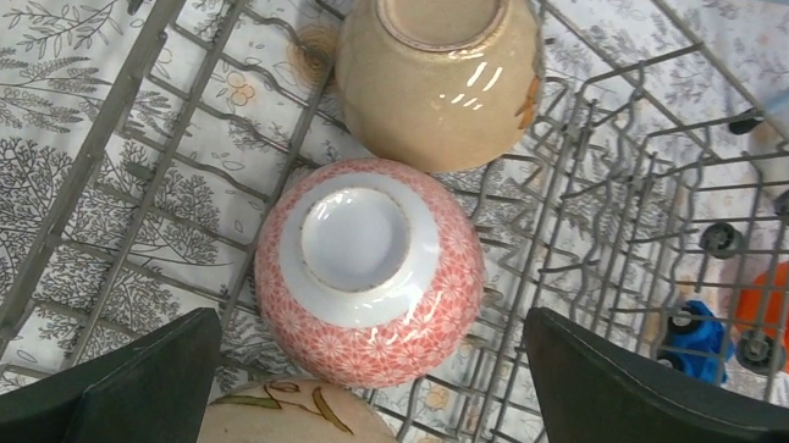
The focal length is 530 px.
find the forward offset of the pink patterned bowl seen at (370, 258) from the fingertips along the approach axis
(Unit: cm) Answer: 5.3
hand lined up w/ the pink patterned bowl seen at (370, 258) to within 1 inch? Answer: no
